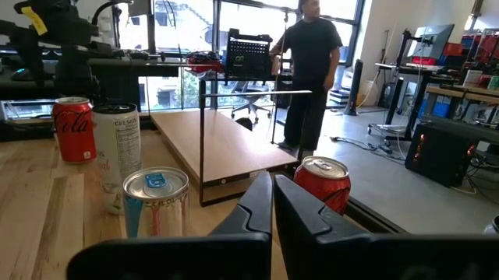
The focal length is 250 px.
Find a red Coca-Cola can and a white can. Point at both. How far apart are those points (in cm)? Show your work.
Red Coca-Cola can: pixel (72, 111), depth ≈ 45.9 cm
White can: pixel (115, 117), depth ≈ 31.2 cm
Offset in the image plane ≈ 16.3 cm
Depth offset = 45.9 - 31.2 = 14.7 cm
Distance = √(offset in the image plane² + depth offset²) = √(16.3² + 14.7²) = 21.9 cm
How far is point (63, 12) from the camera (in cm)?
40.4
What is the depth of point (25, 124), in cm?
60.9
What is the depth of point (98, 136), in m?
0.321
